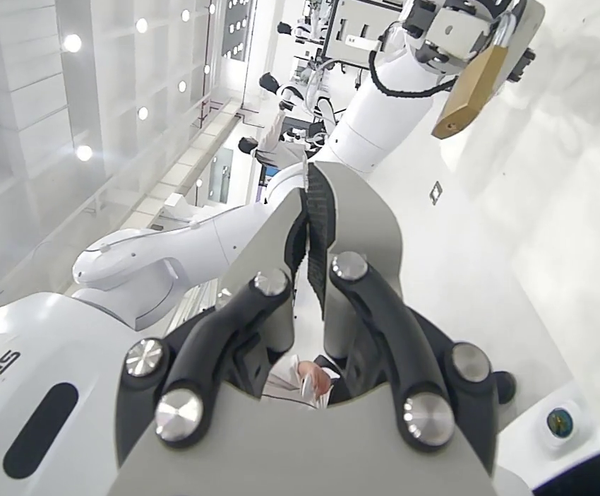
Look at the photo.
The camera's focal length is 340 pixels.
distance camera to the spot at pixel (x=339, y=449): 6.2 centimetres
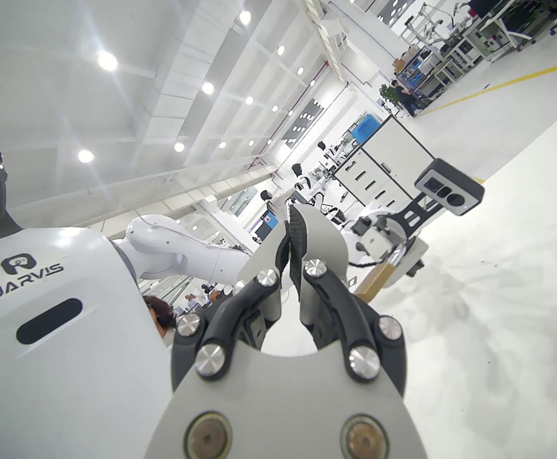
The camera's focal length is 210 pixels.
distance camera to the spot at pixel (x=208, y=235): 544.6 centimetres
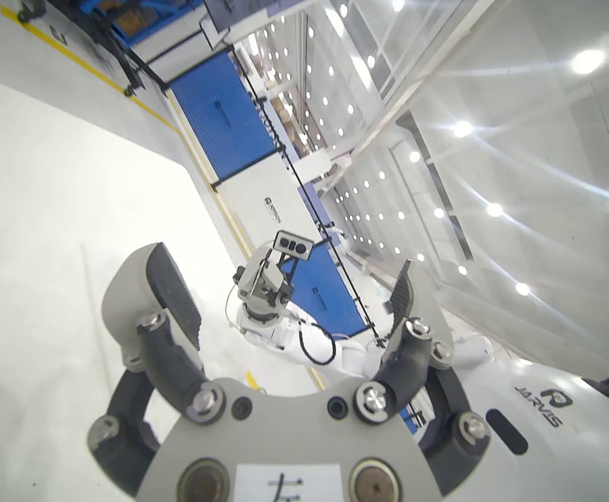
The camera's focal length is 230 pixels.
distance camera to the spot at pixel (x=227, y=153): 306.7 centimetres
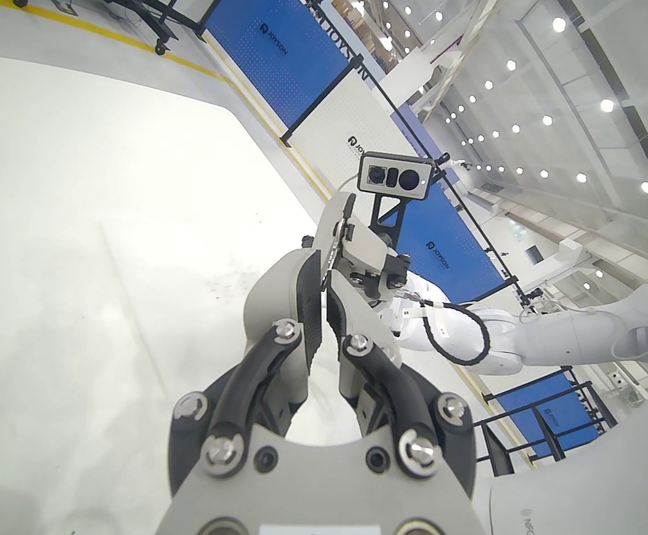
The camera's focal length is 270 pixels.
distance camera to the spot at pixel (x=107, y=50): 150.9 centimetres
